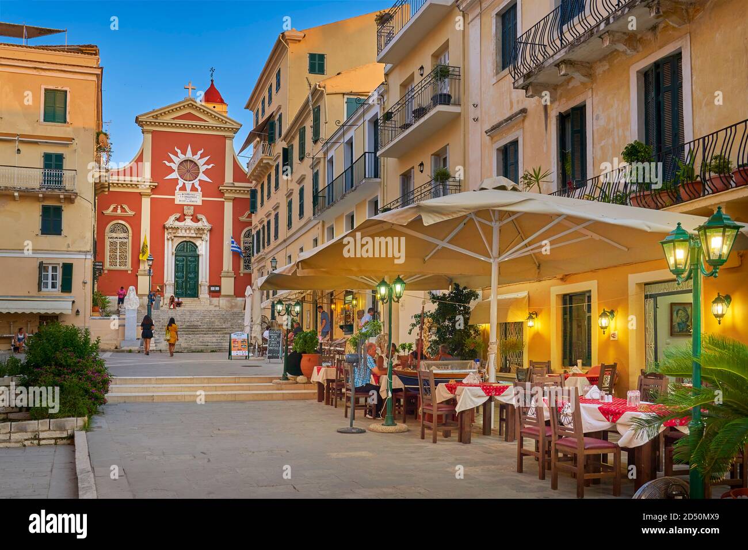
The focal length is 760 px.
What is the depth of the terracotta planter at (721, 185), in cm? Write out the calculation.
Edges: (707, 183), (732, 183)
Actual size ≈ 33.6 cm
Size in pixels = 732 - 707 = 25 px
Depth = focal length × actual size / size in pixels = 760 × 33.6 / 25 = 1021.4 cm
